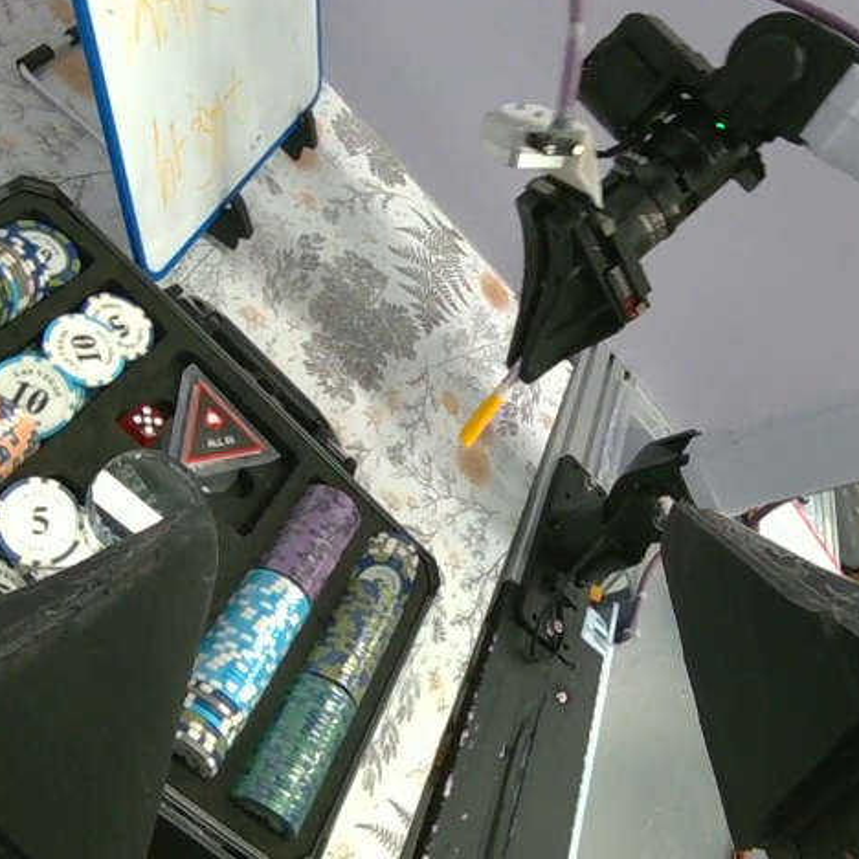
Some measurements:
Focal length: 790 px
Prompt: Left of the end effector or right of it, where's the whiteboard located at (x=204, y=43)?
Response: Left.

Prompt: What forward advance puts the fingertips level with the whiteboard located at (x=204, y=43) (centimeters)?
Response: Approximately 39.7 centimeters.

